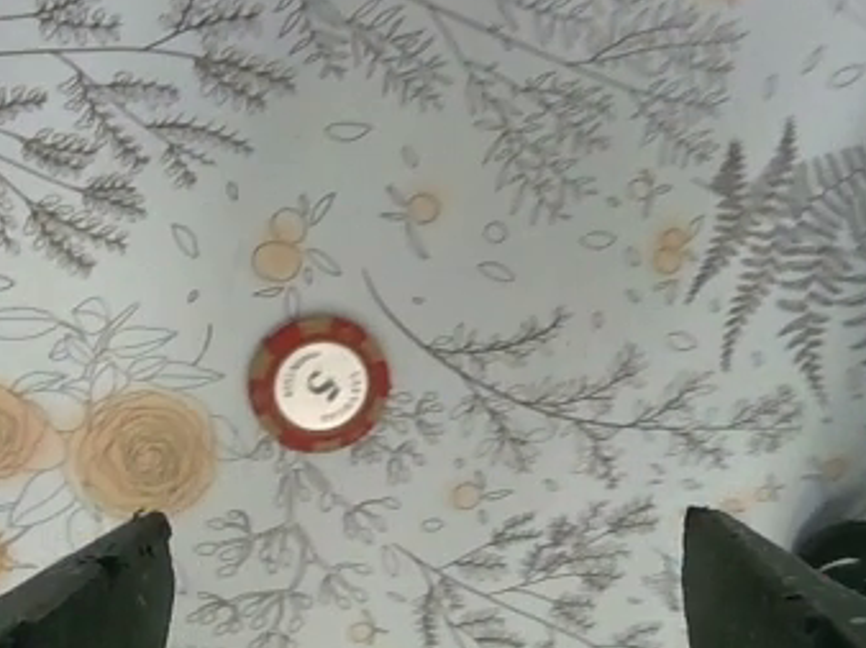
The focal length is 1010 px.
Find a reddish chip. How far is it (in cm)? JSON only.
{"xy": [316, 377], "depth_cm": 28.0}
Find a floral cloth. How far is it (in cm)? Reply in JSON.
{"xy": [16, 101], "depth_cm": 23.7}
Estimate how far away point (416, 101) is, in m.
0.264
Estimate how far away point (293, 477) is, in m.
0.291
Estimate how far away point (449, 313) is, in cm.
28.8
